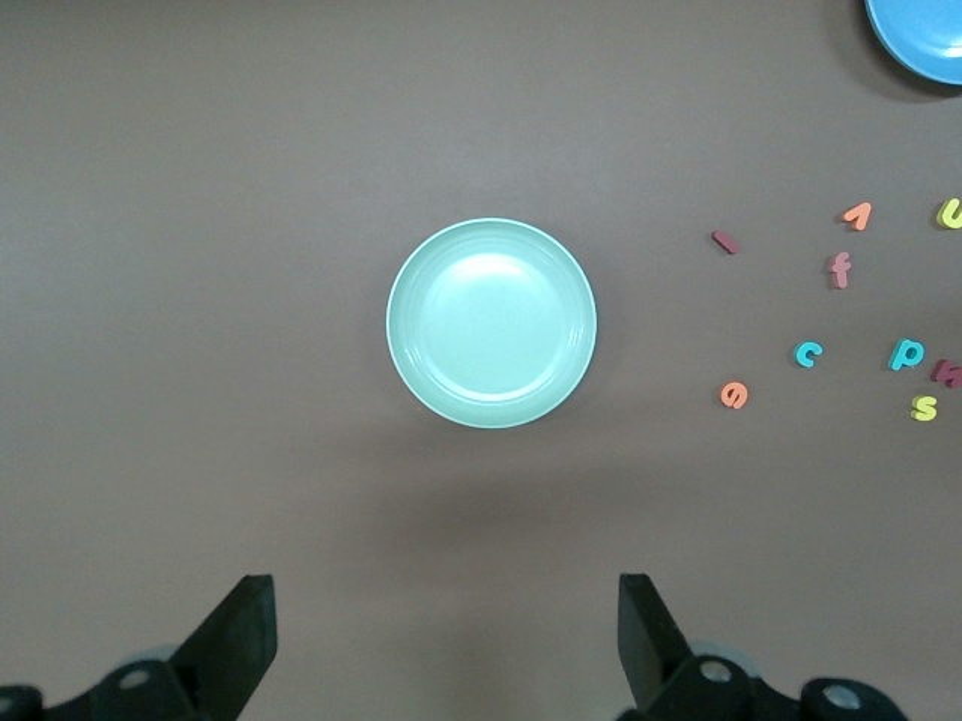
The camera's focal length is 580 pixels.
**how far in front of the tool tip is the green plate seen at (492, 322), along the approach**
40.9 cm

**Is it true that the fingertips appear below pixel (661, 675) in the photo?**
no

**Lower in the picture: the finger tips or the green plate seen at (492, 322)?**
the finger tips

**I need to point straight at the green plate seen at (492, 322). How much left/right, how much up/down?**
right 1.6 cm, up 7.0 cm

